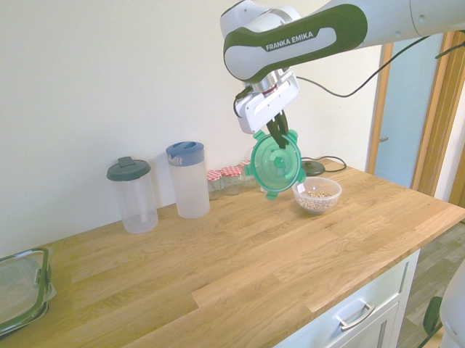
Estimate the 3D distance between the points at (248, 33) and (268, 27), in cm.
4.6
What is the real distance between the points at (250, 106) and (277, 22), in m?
0.186
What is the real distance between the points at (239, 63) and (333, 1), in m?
0.174
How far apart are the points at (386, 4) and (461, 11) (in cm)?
8.0
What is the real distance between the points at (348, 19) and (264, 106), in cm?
31.5
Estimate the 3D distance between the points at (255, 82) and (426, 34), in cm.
26.5
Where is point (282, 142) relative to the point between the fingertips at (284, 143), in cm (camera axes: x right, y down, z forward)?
-0.7, -0.2, -2.0
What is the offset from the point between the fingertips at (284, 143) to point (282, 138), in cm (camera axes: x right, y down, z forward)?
-1.0, -1.1, -2.5
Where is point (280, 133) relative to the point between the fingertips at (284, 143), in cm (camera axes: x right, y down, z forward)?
-1.5, -2.5, -3.3
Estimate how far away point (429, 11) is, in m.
0.343
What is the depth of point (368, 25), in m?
0.383
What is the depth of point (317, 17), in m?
0.400
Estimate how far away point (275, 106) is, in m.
0.702
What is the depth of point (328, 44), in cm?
41.2
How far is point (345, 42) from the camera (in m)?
0.399
